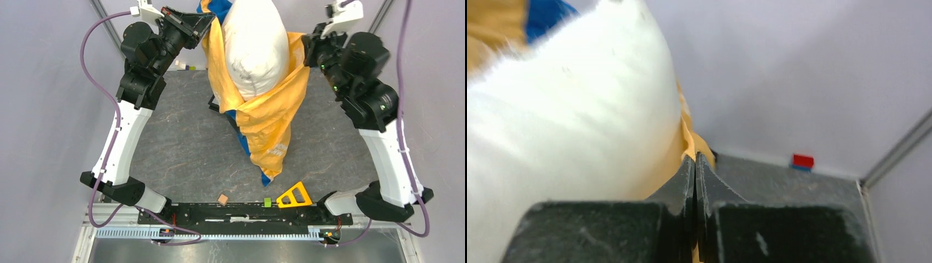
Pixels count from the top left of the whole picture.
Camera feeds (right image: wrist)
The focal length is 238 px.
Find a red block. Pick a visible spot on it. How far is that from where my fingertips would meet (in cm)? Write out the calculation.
Where the fingertips would meet: at (695, 159), depth: about 15.0 cm
Red block: at (802, 160), depth: about 77.4 cm
Ahead = object depth - fingertip depth = 77.4 - 15.0 = 62.4 cm
Right of the fingertips: about 34.4 cm
Down from the fingertips: about 7.5 cm
Total distance = sqrt(ahead^2 + right^2 + down^2) = sqrt(62.4^2 + 34.4^2 + 7.5^2) = 71.6 cm
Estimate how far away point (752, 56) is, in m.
0.585
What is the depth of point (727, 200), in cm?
7.8
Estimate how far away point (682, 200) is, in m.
0.078
